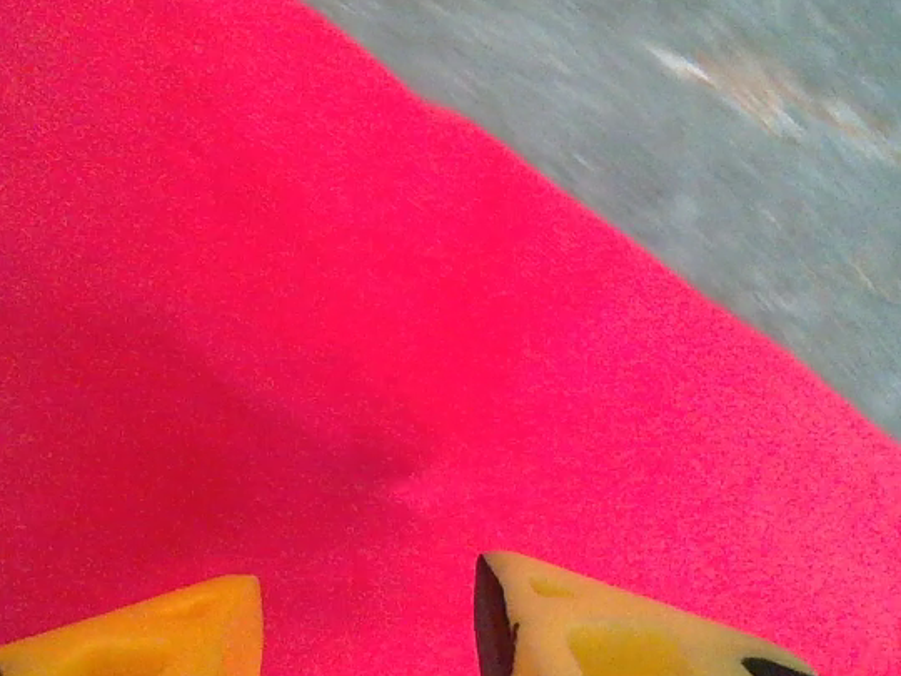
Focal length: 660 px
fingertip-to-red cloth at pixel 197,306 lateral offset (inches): left by 1.0
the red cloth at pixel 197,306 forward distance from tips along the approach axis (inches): 0.9
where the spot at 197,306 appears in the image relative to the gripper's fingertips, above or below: above
